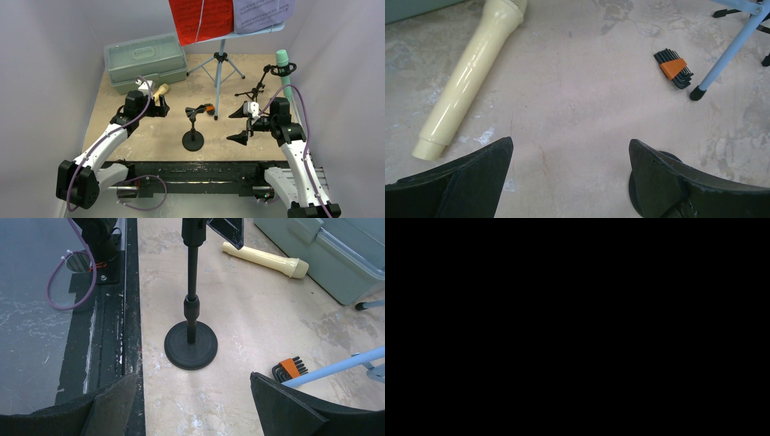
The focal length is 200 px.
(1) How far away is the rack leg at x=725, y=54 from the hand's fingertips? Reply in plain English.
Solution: The straight-line distance between the gripper tips and the rack leg at x=725, y=54 is 28.1cm.
